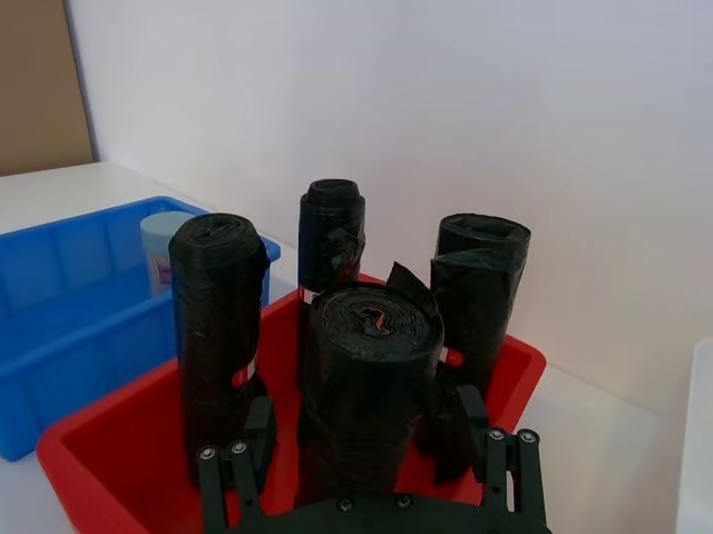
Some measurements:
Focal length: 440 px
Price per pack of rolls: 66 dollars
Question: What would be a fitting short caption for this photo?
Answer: Black rolls in a bin

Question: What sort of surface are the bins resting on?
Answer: They are resting on a plain white surface.

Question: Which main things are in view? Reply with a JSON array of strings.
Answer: ["black plastic rolls", "red bin", "blue bin", "pale cylindrical container", "robot gripper"]

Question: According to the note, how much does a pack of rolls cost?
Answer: A pack of rolls costs 66 dollars.

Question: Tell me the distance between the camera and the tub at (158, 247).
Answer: 14.4 inches

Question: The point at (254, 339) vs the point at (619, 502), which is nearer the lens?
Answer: the point at (254, 339)

